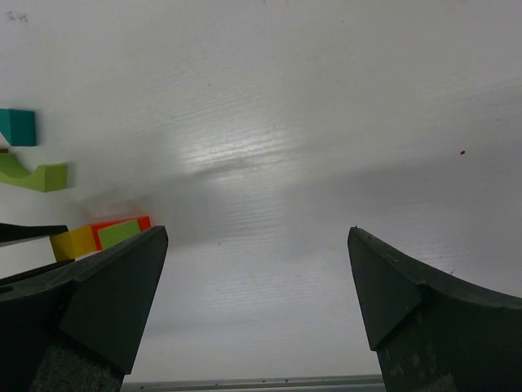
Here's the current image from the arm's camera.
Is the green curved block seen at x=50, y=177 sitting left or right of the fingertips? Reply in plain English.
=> From the hand's current position, the green curved block seen at x=50, y=177 is to the left.
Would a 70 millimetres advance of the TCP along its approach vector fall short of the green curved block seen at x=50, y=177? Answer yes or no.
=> Yes
